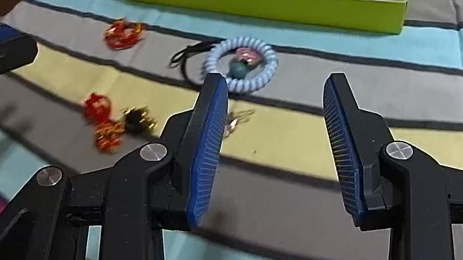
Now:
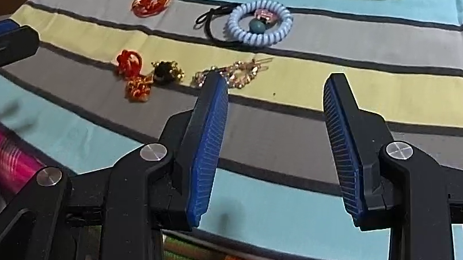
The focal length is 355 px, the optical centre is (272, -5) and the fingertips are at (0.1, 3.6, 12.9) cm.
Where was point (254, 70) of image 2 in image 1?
[233, 123]
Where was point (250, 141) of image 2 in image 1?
[229, 206]
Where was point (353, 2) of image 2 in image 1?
[345, 40]
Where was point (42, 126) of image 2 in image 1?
[12, 170]
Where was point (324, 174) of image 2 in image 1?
[310, 246]
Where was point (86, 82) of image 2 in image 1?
[54, 124]
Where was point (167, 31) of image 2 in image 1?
[141, 68]
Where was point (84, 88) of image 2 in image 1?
[52, 131]
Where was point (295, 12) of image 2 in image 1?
[281, 51]
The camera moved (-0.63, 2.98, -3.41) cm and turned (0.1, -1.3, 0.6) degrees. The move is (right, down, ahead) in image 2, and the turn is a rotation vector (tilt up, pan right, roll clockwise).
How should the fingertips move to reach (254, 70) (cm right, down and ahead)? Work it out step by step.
Match in image 1: (233, 123)
Lens distortion: too large to triangulate
Depth by eye ≈ 26.0 cm
Right of the camera = (x − centre x) × depth / focal length = (254 − 272) × 26.0 / 355 = -1.3 cm
Down from the camera = (y − centre y) × depth / focal length = (70 − (-5)) × 26.0 / 355 = 5.5 cm
Offset = (right, down, depth) − fingertips = (-1.3, 5.5, 26.0) − (0.1, 3.6, 12.9) = (-1.4, 1.9, 13.1) cm
Would closing now pinch that exact spot? no
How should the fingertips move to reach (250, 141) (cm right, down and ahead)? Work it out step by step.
Match in image 1: (229, 206)
Lens distortion: too large to triangulate
Depth by eye ≈ 21.2 cm
Right of the camera ≈ -1.4 cm
Down from the camera ≈ 9.2 cm
Offset = (right, down, depth) − fingertips = (-1.4, 9.2, 21.2) − (0.1, 3.6, 12.9) = (-1.5, 5.6, 8.3) cm
Would closing now pinch that exact spot? no
